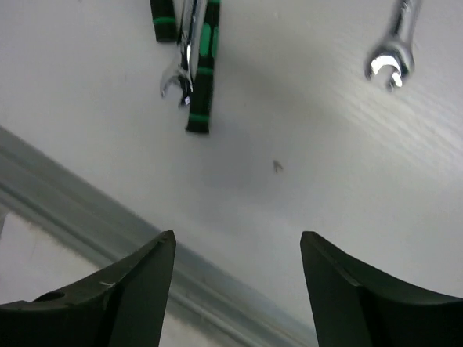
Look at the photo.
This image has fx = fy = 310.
- Determine if the end effector, advanced 20 centimetres along its pointing direction, would still be short of the silver wrench at (392,52). Answer in JSON.
- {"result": false}
- sideways move needed to align with the silver wrench at (392,52)? Answer in cm. Answer in JSON. Positive means right.
- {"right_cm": 10}
